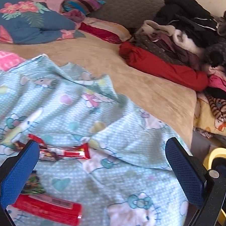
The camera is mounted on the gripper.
[INFO] the red packet at column 50, row 209 depth from viewpoint: 152 mm.
[INFO] the light-blue Hello Kitty blanket at column 75, row 115 depth from viewpoint: 326 mm.
[INFO] the red candy wrapper at column 62, row 153 depth from viewpoint: 242 mm.
[INFO] the small dark-green wrapper at column 33, row 183 depth from viewpoint: 186 mm.
[INFO] the blue floral quilt at column 12, row 16 depth from viewpoint: 532 mm.
[INFO] the red garment at column 163, row 69 depth from viewpoint: 738 mm.
[INFO] which farther the spot at pixel column 152, row 140 or the spot at pixel column 179, row 0: The spot at pixel column 179, row 0.
